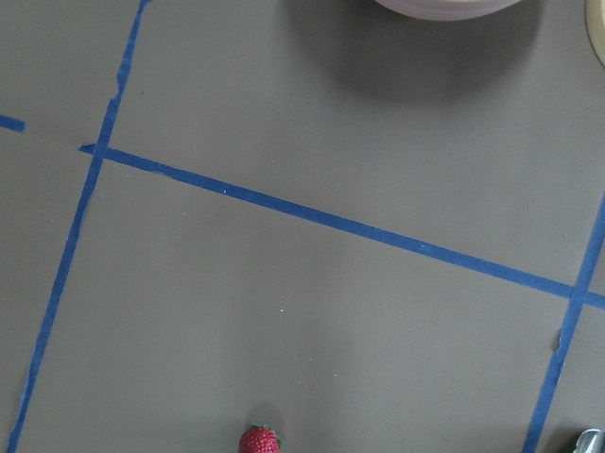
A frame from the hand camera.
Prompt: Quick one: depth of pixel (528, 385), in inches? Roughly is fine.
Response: 13 inches

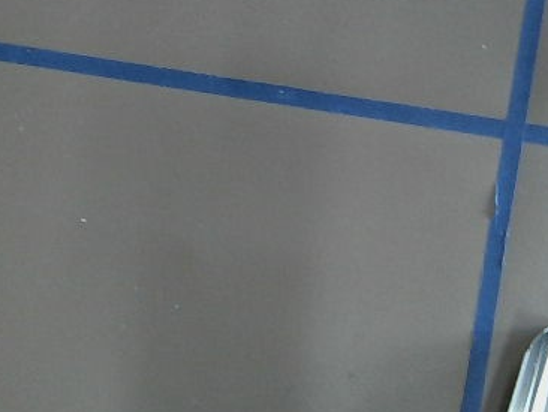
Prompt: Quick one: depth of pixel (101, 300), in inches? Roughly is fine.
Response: 15 inches

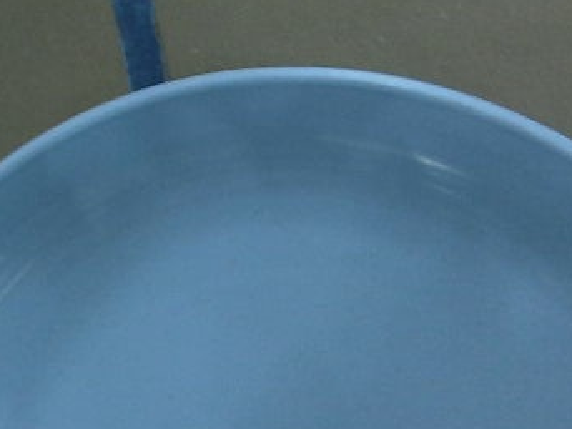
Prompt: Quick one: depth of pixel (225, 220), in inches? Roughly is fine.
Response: 7 inches

